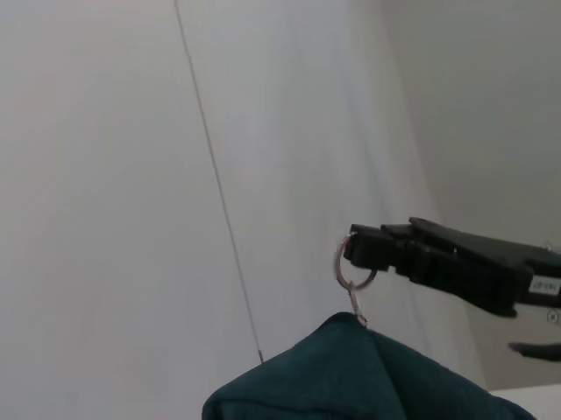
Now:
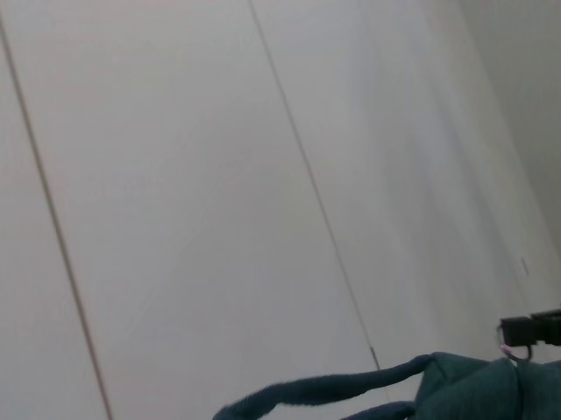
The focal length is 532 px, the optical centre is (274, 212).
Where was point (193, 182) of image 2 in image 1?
[80, 159]
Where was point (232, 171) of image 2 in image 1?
[128, 154]
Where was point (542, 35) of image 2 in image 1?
[456, 63]
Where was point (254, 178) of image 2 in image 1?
[152, 164]
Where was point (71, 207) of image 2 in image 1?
out of view
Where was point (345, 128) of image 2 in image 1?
[258, 125]
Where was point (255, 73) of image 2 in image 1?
[166, 56]
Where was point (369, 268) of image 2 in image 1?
[267, 268]
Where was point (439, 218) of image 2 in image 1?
[343, 225]
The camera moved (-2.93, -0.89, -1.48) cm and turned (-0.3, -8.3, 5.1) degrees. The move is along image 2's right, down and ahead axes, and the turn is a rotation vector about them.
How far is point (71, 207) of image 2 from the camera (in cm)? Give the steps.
In image 1: out of view, so can't triangulate
Depth by eye ≈ 44.4 cm
